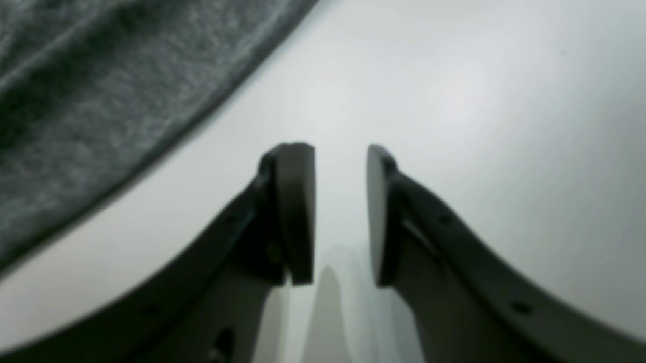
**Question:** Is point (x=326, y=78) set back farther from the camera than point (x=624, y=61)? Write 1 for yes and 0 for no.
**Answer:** 0

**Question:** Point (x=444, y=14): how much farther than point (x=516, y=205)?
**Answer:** Around 0.044 meters deeper.

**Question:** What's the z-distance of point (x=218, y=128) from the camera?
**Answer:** It's 0.159 meters away.

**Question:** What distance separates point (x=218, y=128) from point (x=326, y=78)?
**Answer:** roughly 0.062 meters

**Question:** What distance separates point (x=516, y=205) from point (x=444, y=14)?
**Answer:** Around 0.129 meters, point to point.

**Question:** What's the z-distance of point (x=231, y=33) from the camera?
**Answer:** About 0.177 meters from the camera.

